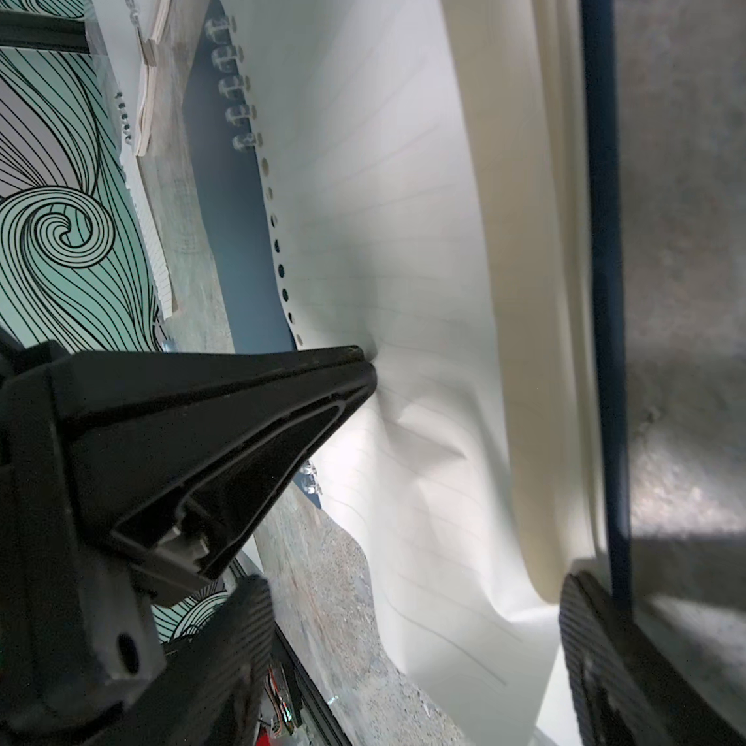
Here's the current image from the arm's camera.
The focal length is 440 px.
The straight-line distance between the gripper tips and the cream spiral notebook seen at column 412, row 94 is 10.0 cm.
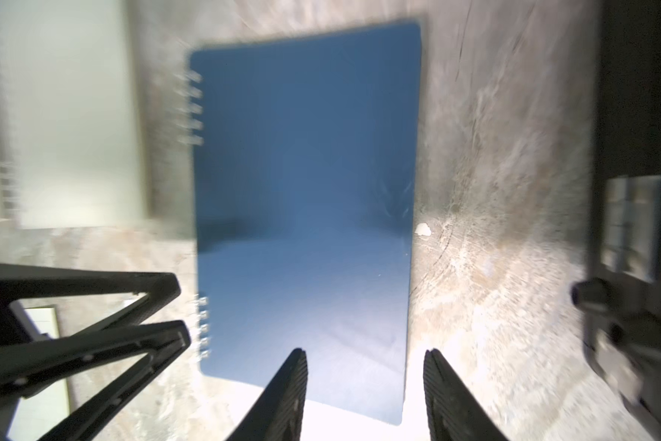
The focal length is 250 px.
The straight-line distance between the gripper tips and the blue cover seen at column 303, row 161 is 11.3 cm.
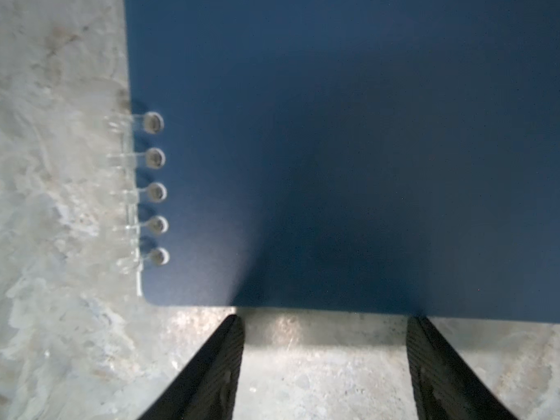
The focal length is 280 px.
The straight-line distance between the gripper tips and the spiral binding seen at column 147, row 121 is 8.7 cm.
